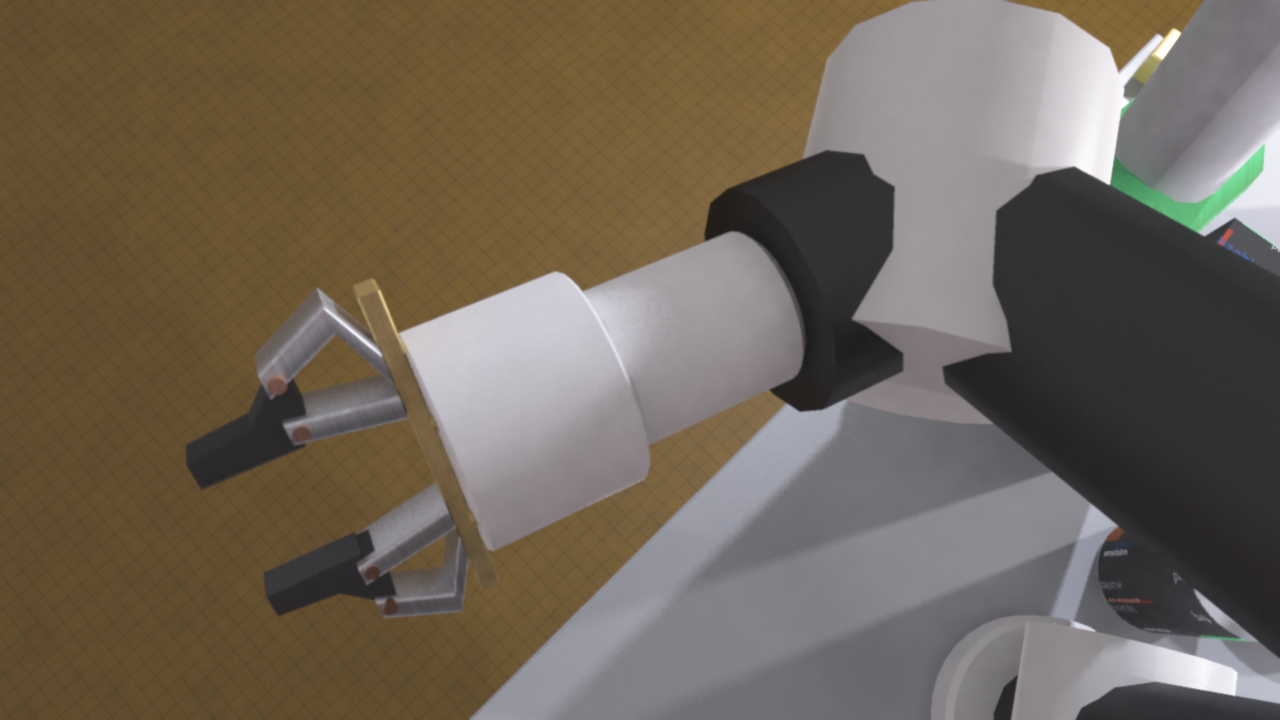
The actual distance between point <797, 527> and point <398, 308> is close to 106.3 centimetres.
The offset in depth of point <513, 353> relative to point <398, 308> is -127.1 centimetres.
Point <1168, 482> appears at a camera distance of 21.5 centimetres.
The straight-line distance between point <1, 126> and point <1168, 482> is 192.5 centimetres.
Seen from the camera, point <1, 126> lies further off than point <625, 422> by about 135.1 centimetres.
